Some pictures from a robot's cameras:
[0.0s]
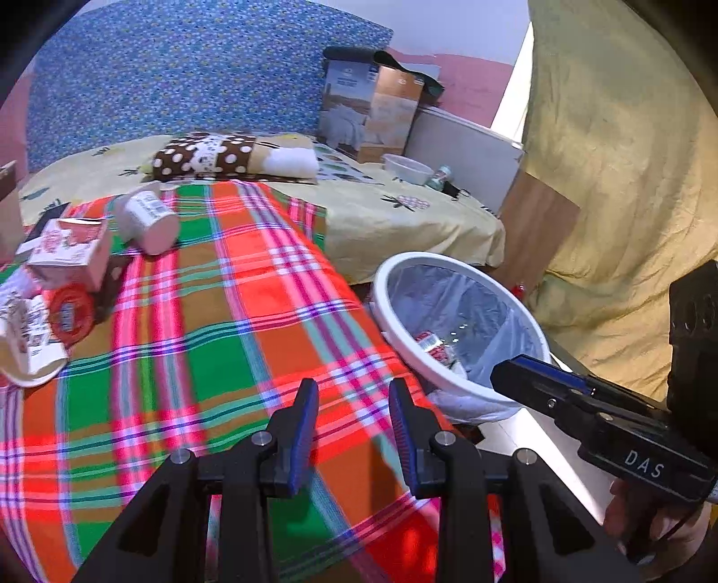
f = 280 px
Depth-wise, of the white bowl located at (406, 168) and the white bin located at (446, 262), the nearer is the white bin.
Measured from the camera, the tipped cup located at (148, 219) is 198 millimeters away.
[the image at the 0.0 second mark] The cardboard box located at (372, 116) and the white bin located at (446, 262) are 990 millimeters apart.
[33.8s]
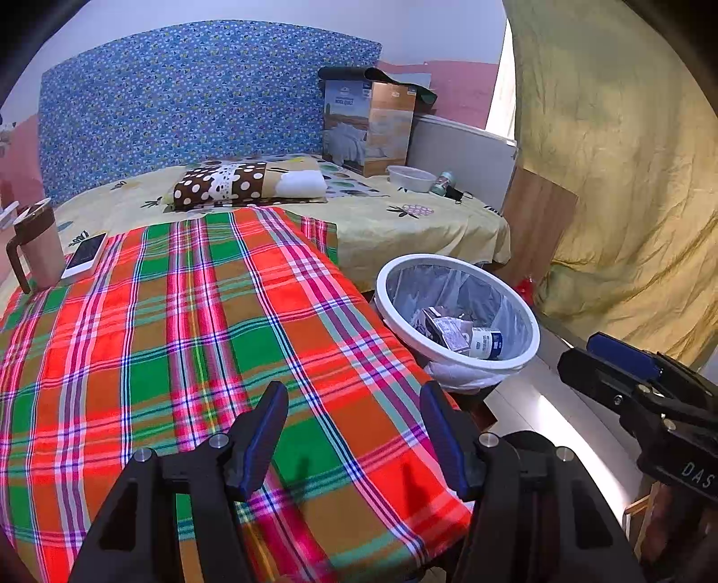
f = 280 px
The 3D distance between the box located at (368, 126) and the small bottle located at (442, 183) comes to 433 millimeters.
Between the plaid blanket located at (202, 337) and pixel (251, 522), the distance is 176 millimeters.
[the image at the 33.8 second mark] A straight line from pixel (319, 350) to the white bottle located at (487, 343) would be 259 millimeters long.
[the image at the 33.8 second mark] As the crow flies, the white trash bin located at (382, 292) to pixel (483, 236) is 776 millimeters.
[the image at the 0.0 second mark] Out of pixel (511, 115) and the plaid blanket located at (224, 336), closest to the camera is the plaid blanket located at (224, 336).
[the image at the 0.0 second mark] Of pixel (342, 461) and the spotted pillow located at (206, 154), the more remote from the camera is the spotted pillow located at (206, 154).
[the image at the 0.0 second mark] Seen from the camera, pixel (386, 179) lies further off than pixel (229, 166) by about 410 millimeters.
